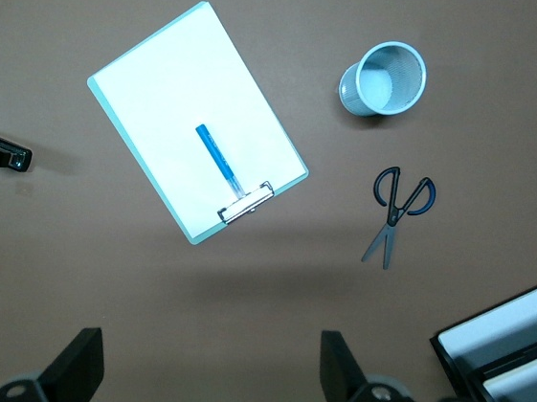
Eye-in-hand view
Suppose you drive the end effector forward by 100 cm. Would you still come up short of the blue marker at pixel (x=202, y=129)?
no
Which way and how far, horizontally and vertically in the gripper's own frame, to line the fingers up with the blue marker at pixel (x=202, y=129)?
left: 1.7 in / up: 5.0 in
